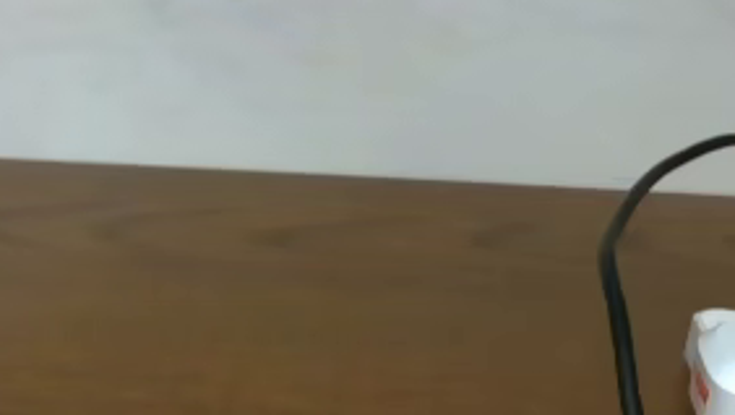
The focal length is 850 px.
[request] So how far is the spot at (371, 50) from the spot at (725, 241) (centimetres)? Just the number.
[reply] 27.1
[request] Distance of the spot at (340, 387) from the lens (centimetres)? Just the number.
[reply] 40.2
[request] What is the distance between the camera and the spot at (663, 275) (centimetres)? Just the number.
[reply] 49.2
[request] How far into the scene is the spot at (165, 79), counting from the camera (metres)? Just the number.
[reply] 0.627
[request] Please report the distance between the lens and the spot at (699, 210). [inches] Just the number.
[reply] 22.7
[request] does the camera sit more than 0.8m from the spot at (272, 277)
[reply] nope
